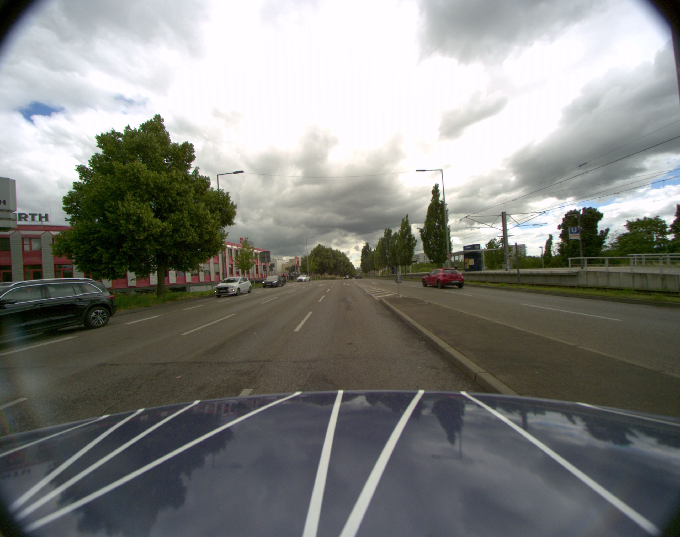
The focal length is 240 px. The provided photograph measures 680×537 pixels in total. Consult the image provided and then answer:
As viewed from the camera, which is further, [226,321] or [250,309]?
[250,309]

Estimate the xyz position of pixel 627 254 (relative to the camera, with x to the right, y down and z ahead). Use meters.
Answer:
(32.20, -1.91, 26.88)

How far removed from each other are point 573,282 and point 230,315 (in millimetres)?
22468

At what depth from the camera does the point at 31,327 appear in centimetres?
621

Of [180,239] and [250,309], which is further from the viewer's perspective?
[180,239]

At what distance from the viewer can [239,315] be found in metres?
9.58

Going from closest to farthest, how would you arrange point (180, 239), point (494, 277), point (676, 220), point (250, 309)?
point (250, 309) → point (180, 239) → point (494, 277) → point (676, 220)

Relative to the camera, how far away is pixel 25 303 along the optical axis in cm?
639

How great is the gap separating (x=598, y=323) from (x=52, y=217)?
4469 centimetres

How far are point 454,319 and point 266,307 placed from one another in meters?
8.17

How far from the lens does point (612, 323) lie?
651 centimetres

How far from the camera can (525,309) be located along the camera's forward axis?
8737 mm

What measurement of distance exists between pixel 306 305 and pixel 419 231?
1937 cm

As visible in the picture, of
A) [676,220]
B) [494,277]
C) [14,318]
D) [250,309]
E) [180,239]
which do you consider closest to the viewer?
[14,318]

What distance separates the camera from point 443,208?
84.2 ft

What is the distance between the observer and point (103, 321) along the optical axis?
26.5 ft

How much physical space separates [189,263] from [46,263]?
20.5 meters

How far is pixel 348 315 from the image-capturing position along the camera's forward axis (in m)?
8.69

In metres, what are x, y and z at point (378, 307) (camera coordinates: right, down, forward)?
(1.57, 1.57, 10.17)

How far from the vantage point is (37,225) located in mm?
25173

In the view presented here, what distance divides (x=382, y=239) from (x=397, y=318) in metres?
47.3

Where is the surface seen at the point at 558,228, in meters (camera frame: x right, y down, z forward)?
(39.04, -7.64, 42.85)

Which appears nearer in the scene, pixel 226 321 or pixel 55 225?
pixel 226 321
